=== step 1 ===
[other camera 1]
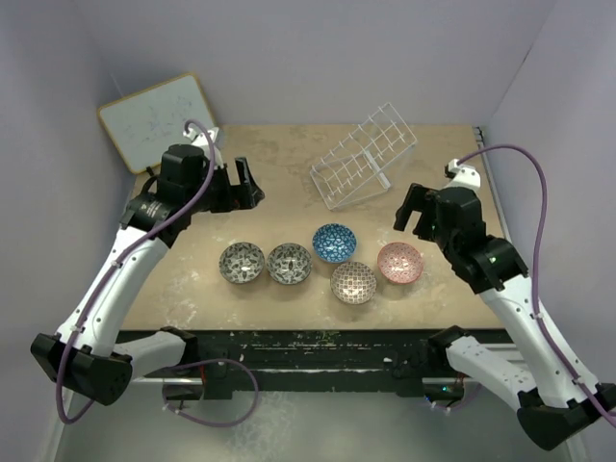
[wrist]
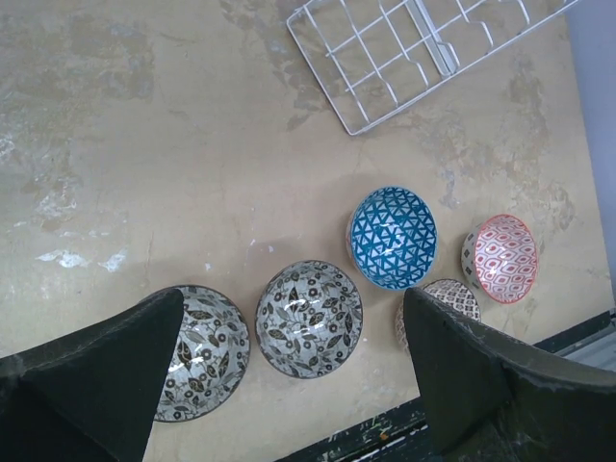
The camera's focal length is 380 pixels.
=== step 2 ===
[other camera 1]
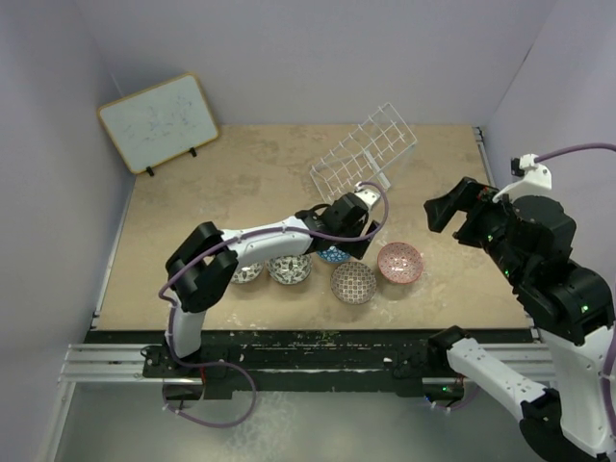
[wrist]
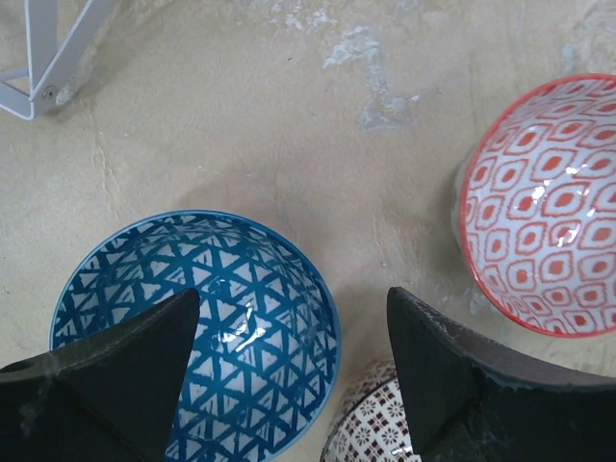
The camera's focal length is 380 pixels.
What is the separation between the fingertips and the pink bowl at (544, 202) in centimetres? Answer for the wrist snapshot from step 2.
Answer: 15.9
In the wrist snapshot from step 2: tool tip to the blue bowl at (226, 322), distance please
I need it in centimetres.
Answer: 6.8
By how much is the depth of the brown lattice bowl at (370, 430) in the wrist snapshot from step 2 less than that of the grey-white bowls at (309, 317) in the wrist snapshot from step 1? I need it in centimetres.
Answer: 24.3
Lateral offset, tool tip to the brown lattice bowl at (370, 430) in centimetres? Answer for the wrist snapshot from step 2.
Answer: 3.6 to the right
